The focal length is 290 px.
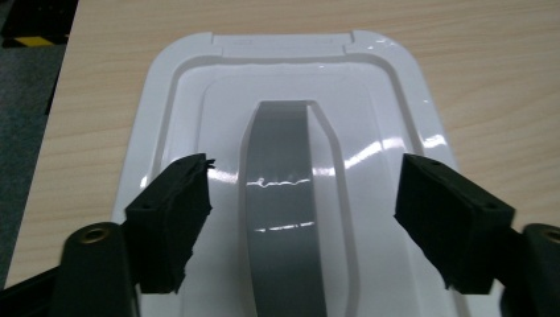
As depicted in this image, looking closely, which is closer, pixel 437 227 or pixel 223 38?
pixel 437 227

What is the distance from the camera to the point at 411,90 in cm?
17.8

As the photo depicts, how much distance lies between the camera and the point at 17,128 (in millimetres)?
871

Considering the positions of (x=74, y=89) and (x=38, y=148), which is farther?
(x=38, y=148)

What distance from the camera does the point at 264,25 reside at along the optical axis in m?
0.208

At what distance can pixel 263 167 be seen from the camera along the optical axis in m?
0.109

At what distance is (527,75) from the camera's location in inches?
7.59

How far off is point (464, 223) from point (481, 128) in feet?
0.435

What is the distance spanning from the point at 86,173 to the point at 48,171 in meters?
0.021

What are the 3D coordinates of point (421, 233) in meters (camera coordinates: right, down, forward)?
(0.043, 0.022, 0.086)

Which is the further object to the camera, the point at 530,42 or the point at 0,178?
the point at 0,178

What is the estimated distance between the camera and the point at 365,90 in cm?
18.2

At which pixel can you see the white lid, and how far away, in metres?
[178, 85], 0.180 metres

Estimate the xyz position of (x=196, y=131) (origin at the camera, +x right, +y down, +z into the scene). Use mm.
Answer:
(-49, -16, 166)

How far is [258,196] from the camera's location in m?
0.104

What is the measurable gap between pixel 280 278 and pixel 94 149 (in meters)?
0.131

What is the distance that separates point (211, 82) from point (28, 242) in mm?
126

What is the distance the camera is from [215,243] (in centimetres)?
13.8
